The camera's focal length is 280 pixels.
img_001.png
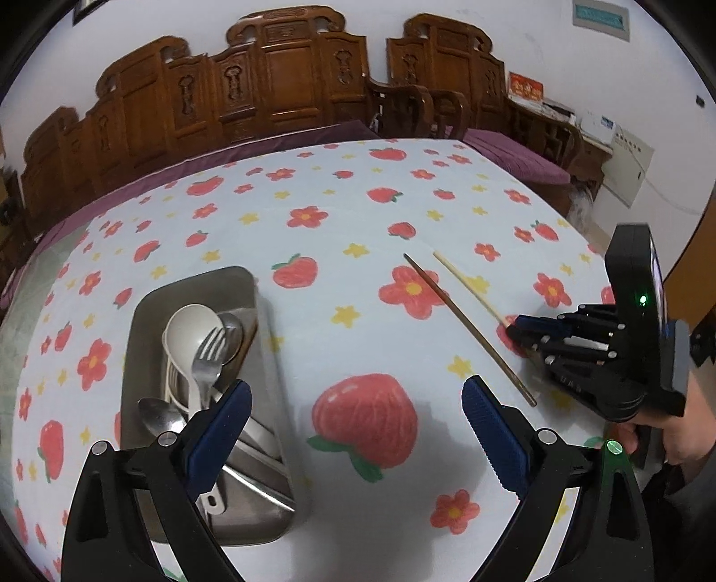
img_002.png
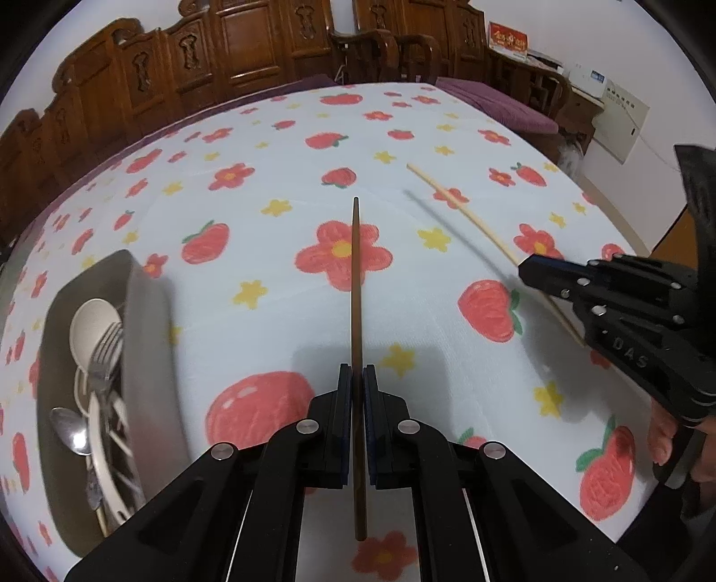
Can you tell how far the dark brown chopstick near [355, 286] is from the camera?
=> Its depth is about 184 millimetres.
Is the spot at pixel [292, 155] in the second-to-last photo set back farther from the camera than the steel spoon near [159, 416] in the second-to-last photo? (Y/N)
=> Y
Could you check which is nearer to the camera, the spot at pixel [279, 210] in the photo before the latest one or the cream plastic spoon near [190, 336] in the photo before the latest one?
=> The cream plastic spoon near [190, 336] in the photo before the latest one is nearer the lens.
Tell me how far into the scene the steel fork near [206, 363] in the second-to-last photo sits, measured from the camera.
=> It's about 183 millimetres away.
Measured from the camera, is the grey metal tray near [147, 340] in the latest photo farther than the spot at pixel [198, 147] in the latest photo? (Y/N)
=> N
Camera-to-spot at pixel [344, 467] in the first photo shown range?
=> 169 millimetres from the camera.
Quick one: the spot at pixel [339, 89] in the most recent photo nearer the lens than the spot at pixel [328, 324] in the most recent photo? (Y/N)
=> N
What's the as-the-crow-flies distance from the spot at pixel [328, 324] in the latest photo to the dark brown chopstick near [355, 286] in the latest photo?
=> Approximately 31 millimetres.
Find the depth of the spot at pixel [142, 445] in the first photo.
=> Estimated at 138 millimetres.
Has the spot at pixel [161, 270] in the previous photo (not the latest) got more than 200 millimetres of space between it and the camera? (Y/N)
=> Y
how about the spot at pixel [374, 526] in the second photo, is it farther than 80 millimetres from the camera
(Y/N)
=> Y
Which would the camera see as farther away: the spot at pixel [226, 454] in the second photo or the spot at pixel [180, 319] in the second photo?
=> The more distant is the spot at pixel [180, 319] in the second photo.
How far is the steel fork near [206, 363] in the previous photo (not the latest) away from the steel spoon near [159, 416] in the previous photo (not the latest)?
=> Roughly 58 millimetres.
